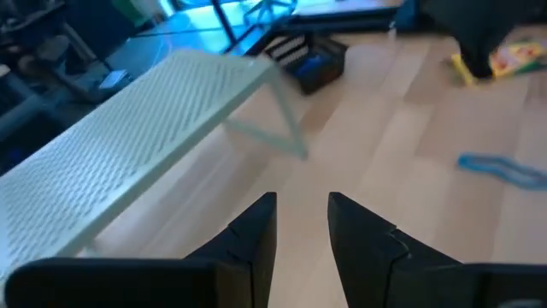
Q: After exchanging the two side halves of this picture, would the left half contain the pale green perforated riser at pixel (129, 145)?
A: no
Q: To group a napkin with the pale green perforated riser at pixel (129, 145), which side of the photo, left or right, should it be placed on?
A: left
